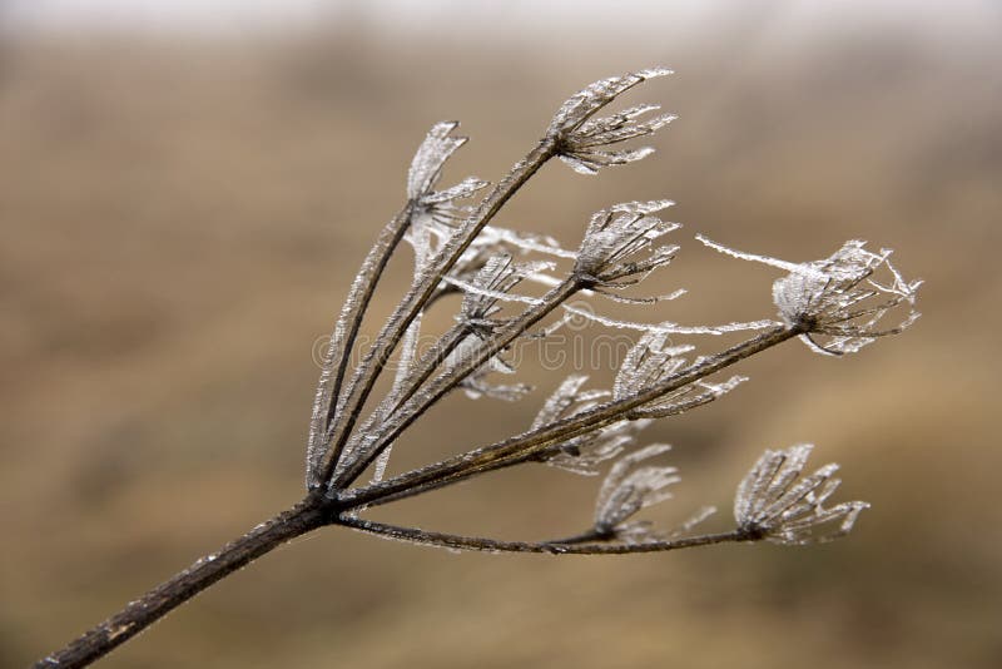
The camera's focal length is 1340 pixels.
- the ice-covered stem @ 556,431 measured length: 4.6 centimetres
- the thin twig @ 536,544 longest dimension: 3.9 centimetres
